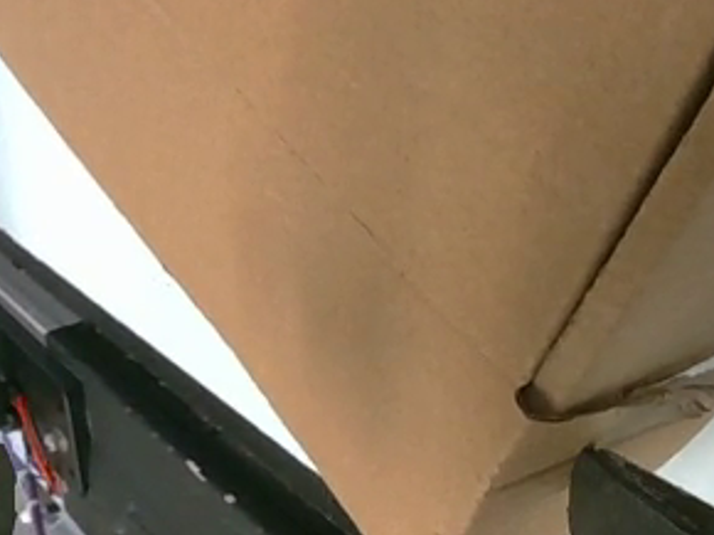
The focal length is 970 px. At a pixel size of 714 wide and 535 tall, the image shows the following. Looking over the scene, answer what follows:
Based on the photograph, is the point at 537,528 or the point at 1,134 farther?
the point at 1,134

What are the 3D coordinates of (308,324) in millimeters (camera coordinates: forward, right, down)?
(163, -8, 10)

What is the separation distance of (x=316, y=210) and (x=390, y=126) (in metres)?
0.024

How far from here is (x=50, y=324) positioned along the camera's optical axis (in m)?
0.472

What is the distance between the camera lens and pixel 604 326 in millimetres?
114

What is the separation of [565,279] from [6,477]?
8.6 centimetres

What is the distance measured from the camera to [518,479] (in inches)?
5.47

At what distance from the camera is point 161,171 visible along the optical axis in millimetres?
192

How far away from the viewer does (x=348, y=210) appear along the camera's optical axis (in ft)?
0.481

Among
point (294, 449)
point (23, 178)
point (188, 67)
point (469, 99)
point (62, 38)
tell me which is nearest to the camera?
point (469, 99)

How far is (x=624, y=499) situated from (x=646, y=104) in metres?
0.052

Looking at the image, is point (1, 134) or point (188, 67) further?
point (1, 134)

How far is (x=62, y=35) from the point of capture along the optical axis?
0.213 metres

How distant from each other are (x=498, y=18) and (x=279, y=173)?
0.054 meters

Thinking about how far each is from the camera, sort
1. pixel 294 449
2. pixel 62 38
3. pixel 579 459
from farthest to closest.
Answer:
pixel 294 449, pixel 62 38, pixel 579 459

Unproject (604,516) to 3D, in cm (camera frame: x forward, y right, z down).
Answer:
(13.3, 3.4, 3.4)

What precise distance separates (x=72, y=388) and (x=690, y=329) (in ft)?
1.218

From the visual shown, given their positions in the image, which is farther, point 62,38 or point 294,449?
point 294,449

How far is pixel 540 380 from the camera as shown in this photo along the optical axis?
12.3 cm

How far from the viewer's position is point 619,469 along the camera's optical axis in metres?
0.129

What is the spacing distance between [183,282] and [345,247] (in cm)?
5.8

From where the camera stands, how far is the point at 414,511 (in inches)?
5.94

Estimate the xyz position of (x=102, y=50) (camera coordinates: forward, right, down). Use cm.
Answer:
(19.9, -5.3, -4.4)
